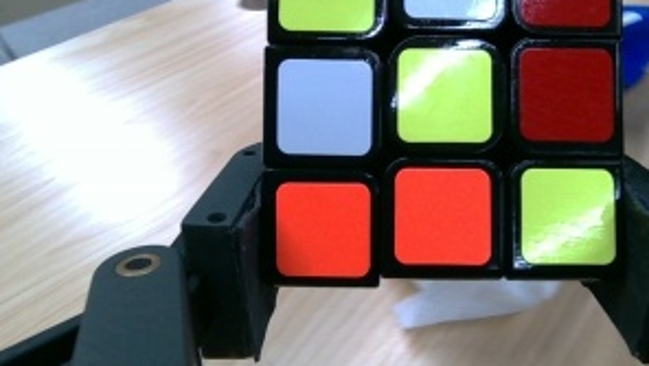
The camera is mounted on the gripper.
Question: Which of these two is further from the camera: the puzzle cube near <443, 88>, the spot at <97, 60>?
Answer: the spot at <97, 60>

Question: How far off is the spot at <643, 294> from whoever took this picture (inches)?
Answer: approx. 2.9 in

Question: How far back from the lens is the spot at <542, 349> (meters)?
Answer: approx. 0.176 m

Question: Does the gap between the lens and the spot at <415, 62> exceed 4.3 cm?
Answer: yes

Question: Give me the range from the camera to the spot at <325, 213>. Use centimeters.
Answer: approx. 8.3 cm

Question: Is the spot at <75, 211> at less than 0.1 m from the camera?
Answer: no

